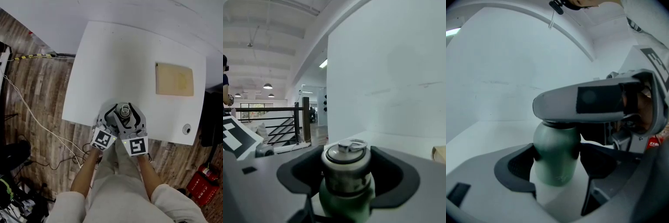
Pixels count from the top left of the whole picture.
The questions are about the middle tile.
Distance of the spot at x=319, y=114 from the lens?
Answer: ~5.04 m
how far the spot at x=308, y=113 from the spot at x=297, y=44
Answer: ~3.27 m
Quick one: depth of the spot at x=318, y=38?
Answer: ~1.23 m
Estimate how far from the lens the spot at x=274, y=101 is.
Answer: ~5.24 m
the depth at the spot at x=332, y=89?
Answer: ~0.97 m
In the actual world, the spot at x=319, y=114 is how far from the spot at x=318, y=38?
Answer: ~4.15 m
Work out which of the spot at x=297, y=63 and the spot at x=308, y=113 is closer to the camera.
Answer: the spot at x=308, y=113
